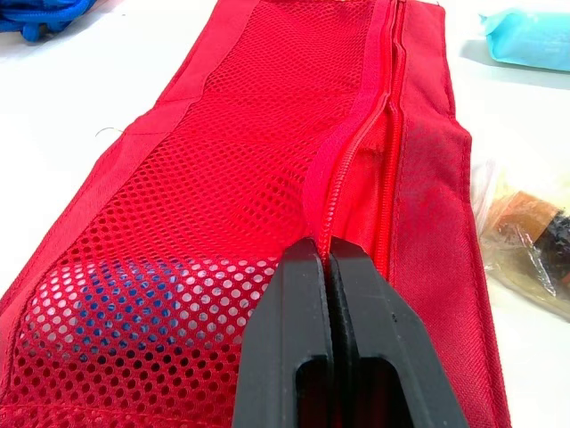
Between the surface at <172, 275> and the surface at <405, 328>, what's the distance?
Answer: about 74 mm
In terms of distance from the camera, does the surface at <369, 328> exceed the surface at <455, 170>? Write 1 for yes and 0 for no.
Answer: 0
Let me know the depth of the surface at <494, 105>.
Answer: about 209 mm
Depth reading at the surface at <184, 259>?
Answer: about 115 mm
